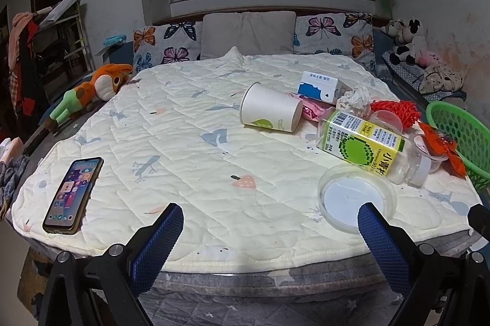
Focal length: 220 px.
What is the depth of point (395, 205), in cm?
22.3
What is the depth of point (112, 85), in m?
0.504
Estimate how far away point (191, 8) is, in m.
1.734
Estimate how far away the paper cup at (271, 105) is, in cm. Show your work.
Physical span ≈ 5.9 cm
Opposite edges: (267, 128), (274, 90)
Apparent span = √((274 - 267)² + (128 - 90)²) = 39 px
Depth = focal length · physical span / apparent span = 220 · 5.9 / 39 = 33.3 cm
